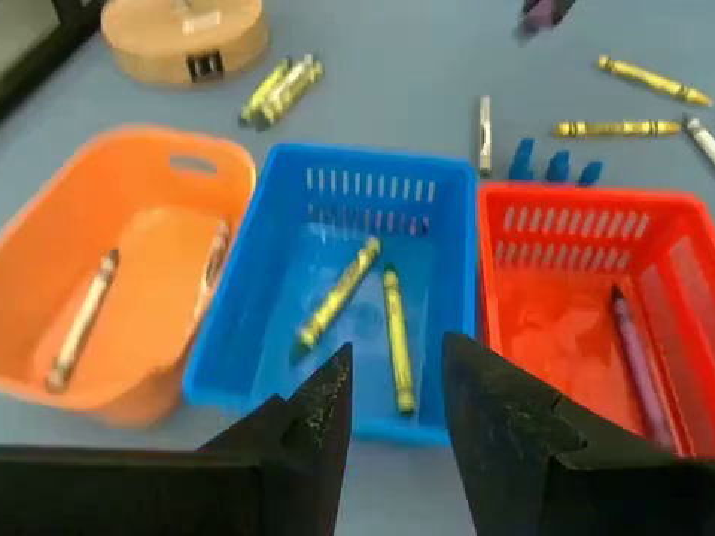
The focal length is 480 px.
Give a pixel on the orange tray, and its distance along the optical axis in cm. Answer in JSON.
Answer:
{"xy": [100, 300], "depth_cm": 26.6}

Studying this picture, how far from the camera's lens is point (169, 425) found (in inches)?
9.17

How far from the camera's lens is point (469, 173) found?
0.843ft

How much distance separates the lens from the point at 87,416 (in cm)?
23.5

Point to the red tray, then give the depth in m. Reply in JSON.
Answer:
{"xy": [553, 316], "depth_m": 0.269}

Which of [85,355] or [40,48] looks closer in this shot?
[85,355]

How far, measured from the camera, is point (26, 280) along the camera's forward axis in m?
0.238

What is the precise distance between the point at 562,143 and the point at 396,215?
0.156 metres

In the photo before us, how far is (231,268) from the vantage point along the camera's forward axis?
0.713 feet

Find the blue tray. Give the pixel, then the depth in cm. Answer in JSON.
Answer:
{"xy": [359, 283], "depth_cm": 28.1}

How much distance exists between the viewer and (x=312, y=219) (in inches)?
11.83

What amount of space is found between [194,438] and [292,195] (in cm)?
14.3

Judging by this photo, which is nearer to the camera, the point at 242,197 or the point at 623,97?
the point at 242,197

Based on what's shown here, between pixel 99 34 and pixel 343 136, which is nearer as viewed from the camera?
pixel 343 136

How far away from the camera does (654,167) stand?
344 millimetres

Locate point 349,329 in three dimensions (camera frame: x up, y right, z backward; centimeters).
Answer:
(-3.4, -0.5, -26.3)

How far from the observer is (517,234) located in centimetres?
26.9

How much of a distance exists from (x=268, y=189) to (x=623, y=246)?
0.197 meters

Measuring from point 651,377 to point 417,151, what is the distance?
205mm

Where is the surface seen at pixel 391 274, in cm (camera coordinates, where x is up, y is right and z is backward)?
(-0.4, 1.9, -27.6)
